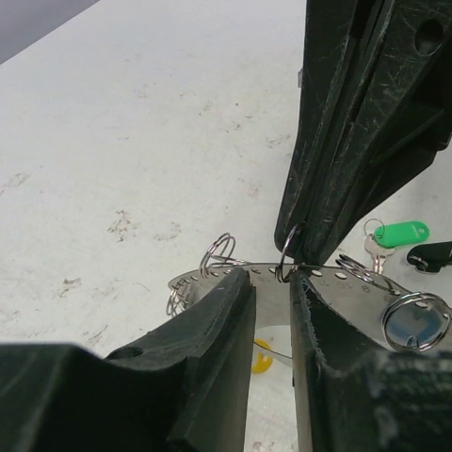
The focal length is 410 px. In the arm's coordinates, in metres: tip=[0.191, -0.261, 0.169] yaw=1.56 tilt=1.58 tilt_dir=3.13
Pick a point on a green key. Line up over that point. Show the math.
Green key: pixel (409, 233)
Where the gripper would land: (269, 280)
Offset right in the image: about 0.107 m
Offset up in the image: about 0.141 m
Image right, in the arm's axes = (cos(yaw), sin(yaw)) = (cos(1.56), sin(1.56)) = (0.011, 1.000)
Image up, in the arm's axes = (-sin(yaw), cos(yaw)) = (-1.000, 0.011)
Move = offset right * image right + offset up * image up = 0.107 * (0.011, 1.000) + 0.141 * (-1.000, 0.011) = (-0.140, 0.109) m
Goal = tip + move = (0.191, -0.261) + (-0.140, 0.109) = (0.051, -0.152) m
Distance to move = sqrt((-0.140)^2 + 0.109^2) = 0.177 m
Lined up before the move (within 0.02 m)? 0.177 >= 0.02, so no
